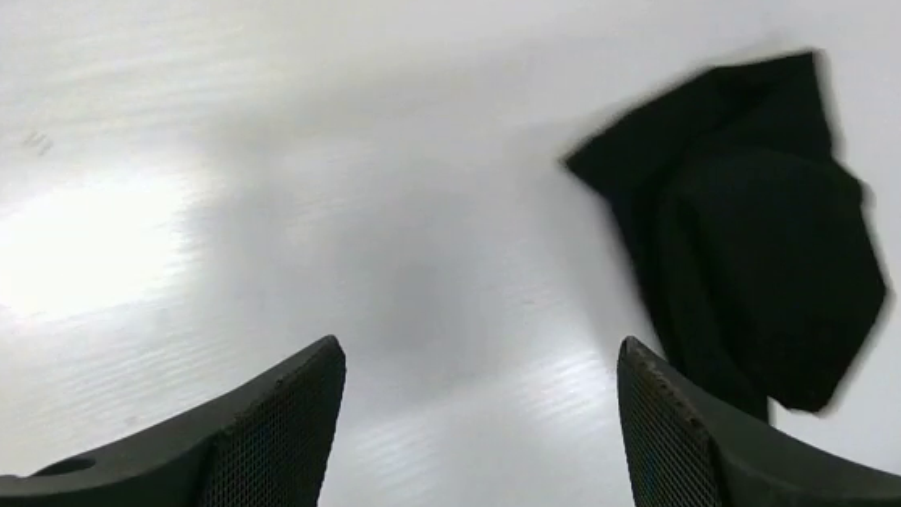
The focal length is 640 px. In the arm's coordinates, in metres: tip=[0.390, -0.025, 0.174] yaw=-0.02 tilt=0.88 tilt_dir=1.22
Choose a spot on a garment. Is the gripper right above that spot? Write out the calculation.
Garment: pixel (737, 209)
Spot straight below the gripper: (367, 291)
Gap right in the picture ≈ 0.203 m
Gap up in the picture ≈ 0.042 m
Picture right, in the arm's axes = (cos(yaw), sin(yaw)) = (cos(-0.02), sin(-0.02)) = (1.000, -0.020)
Picture up, in the arm's axes = (-sin(yaw), cos(yaw)) = (0.020, 1.000)
Move = gap right · picture right + gap up · picture up = 0.203 · (1.000, -0.020) + 0.042 · (0.020, 1.000) = (0.204, 0.038) m
Target = tip + move = (0.390, -0.025) + (0.204, 0.038) = (0.594, 0.013) m
Length of the move = √(0.204² + 0.038²) = 0.208 m
Lined up (within 0.02 m)? 0.208 ≥ 0.02, so no
